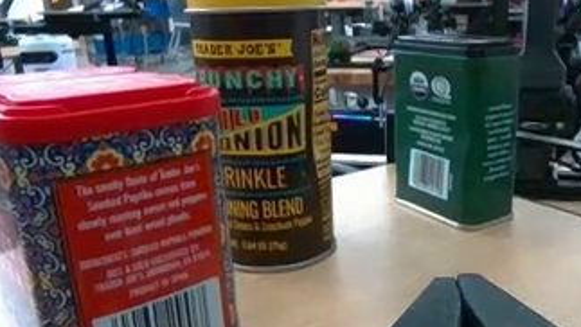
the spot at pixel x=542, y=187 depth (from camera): 70.8 cm
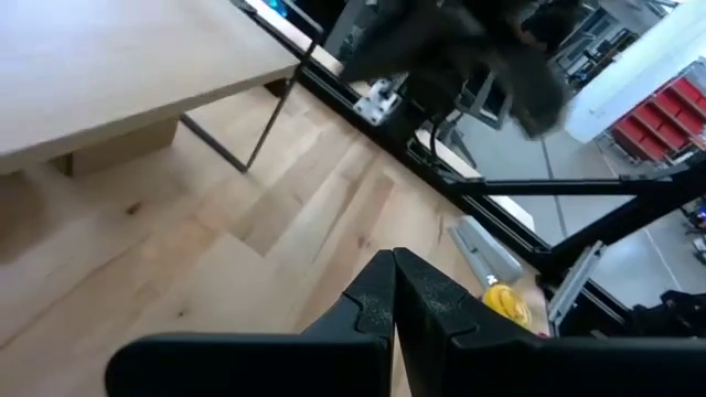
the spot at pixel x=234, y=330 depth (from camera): 28.9 cm
